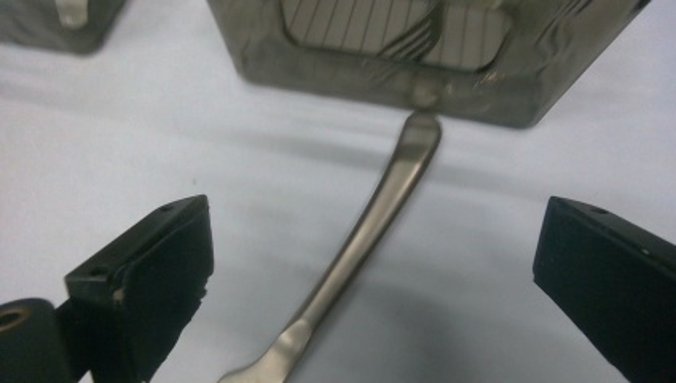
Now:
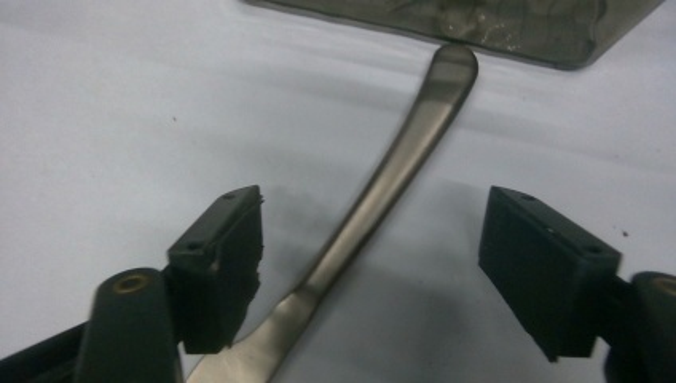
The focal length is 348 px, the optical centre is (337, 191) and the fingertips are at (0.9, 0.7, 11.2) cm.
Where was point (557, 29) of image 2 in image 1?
[506, 97]
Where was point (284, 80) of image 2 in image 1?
[282, 146]
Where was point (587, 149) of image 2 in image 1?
[537, 195]
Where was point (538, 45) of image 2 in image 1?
[491, 110]
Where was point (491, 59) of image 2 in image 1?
[454, 123]
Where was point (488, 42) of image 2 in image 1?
[449, 110]
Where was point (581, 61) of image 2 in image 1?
[527, 122]
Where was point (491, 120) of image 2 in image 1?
[456, 174]
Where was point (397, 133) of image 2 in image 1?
[376, 188]
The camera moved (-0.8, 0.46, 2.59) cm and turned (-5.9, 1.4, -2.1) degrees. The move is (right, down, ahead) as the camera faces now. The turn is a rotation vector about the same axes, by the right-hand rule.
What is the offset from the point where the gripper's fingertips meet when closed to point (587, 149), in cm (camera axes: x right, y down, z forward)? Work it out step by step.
In image 1: (537, 195)
Lens distortion: small
Without the rotation = (537, 195) rotated by (5.9, -1.4, 2.1) degrees = (527, 166)
Parallax in x = 527 - 587 = -60 px
Pixels from centre = 527 - 337 = 190 px
Depth = (focal length * move right - pixels from centre * move ahead) / parallax = (348 * (-0.8) - 190 * 2.59) / (-60) = (-278.4 - 492.1) / (-60) = -770.5 / (-60) = 12.8 cm
Right of the camera = (x - centre x) * depth / focal length = (587 - 337) * 12.8 / 348 = 9.2 cm
Down from the camera = (y - centre y) * depth / focal length = (149 - 191) * 12.8 / 348 = -1.5 cm
Offset = (right, down, depth) - fingertips = (9.2, -1.5, 12.8) - (0.9, 0.7, 11.2) = (8.3, -2.2, 1.6) cm
Between the fingers? no
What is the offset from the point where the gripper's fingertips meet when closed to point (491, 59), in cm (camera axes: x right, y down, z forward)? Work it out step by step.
In image 1: (454, 123)
Lens distortion: small
Without the rotation = (454, 123) rotated by (5.9, -1.4, 2.1) degrees = (451, 90)
Parallax in x = 451 - 491 = -40 px
Pixels from centre = 451 - 337 = 114 px
Depth = (focal length * move right - pixels from centre * move ahead) / parallax = (348 * (-0.8) - 114 * 2.59) / (-40) = (-278.4 - 295.26) / (-40) = -573.66 / (-40) = 14.3 cm
Right of the camera = (x - centre x) * depth / focal length = (491 - 337) * 14.3 / 348 = 6.3 cm
Down from the camera = (y - centre y) * depth / focal length = (59 - 191) * 14.3 / 348 = -5.4 cm
Offset = (right, down, depth) - fingertips = (6.3, -5.4, 14.3) - (0.9, 0.7, 11.2) = (5.4, -6.1, 3.1) cm
Between the fingers? no
